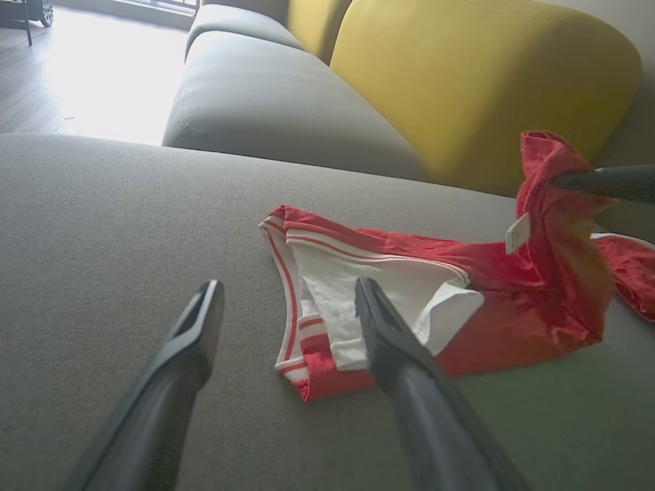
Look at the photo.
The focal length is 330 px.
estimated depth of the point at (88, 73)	1.609 m
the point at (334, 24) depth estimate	1.592 m
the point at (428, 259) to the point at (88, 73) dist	2.075 m
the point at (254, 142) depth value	0.622 m
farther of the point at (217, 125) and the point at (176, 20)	The point at (176, 20)
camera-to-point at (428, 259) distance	0.301 m
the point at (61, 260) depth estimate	0.225 m
